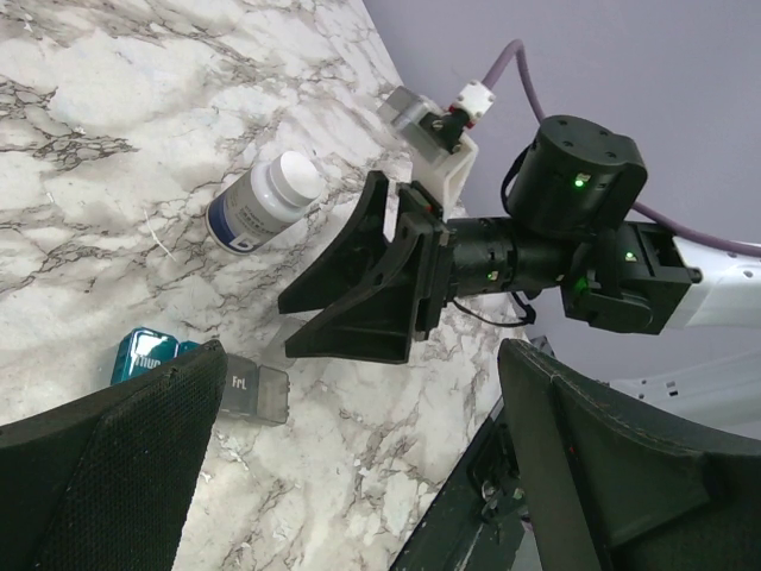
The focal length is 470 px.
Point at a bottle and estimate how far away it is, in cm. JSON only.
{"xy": [276, 193], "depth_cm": 32.3}
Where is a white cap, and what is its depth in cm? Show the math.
Position in the image: (297, 179)
Edges: (280, 155), (312, 200)
Apparent size = sqrt((312 - 280)**2 + (200 - 155)**2) = 55 px
Real size ~ 3.7 cm
Distance = focal length * real size / apparent size = 470 * 3.7 / 55 = 31.6 cm
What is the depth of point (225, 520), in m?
0.287
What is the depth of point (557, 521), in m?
0.102
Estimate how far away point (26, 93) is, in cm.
28.9
